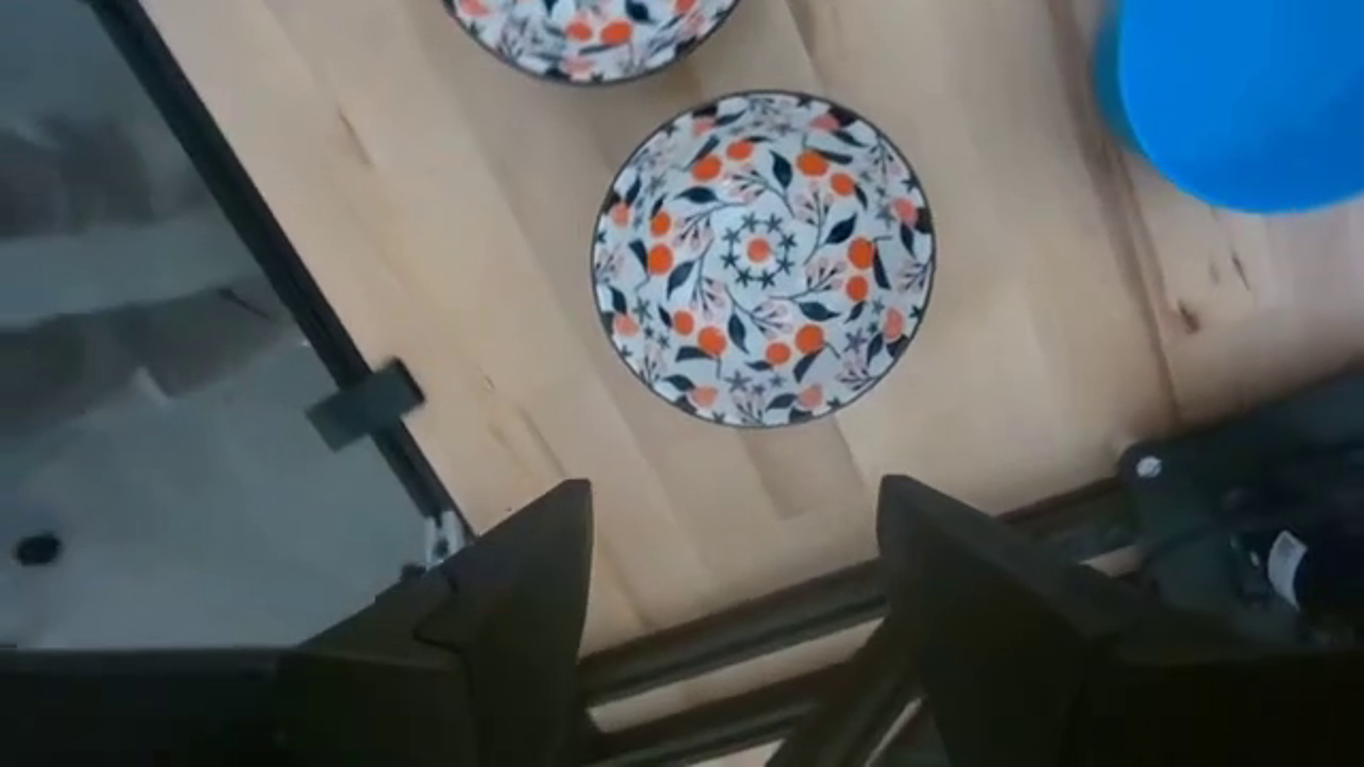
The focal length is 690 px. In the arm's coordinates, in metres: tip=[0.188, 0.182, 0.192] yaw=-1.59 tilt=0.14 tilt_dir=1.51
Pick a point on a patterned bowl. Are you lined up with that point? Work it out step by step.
Patterned bowl: at (764, 243)
Where the gripper would land: (765, 274)
Error right in the picture ≈ -0.001 m
Error up in the picture ≈ 0.013 m
Picture right, in the arm's axes = (cos(yaw), sin(yaw)) = (cos(-1.59), sin(-1.59)) = (-0.019, -1.000)
Picture up, in the arm's axes = (-sin(yaw), cos(yaw)) = (1.000, -0.019)
Move = error right * picture right + error up * picture up = -0.001 * (-0.019, -1.000) + 0.013 * (1.000, -0.019) = (0.013, 0.001) m
Goal = tip + move = (0.188, 0.182) + (0.013, 0.001) = (0.201, 0.183) m
Length of the move = sqrt(0.013^2 + 0.001^2) = 0.013 m
Lined up (within 0.02 m)? 0.013 < 0.02, so yes
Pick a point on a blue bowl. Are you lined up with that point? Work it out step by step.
Blue bowl: at (1228, 75)
Where the gripper would land: (765, 274)
Error right in the picture ≈ 0.167 m
Error up in the picture ≈ 0.076 m
Picture right, in the arm's axes = (cos(yaw), sin(yaw)) = (cos(-1.59), sin(-1.59)) = (-0.019, -1.000)
Picture up, in the arm's axes = (-sin(yaw), cos(yaw)) = (1.000, -0.019)
Move = error right * picture right + error up * picture up = 0.167 * (-0.019, -1.000) + 0.076 * (1.000, -0.019) = (0.073, -0.168) m
Goal = tip + move = (0.188, 0.182) + (0.073, -0.168) = (0.261, 0.014) m
Length of the move = sqrt(0.073^2 + (-0.168)^2) = 0.183 m
Lined up (within 0.02 m)? 0.183 >= 0.02, so no
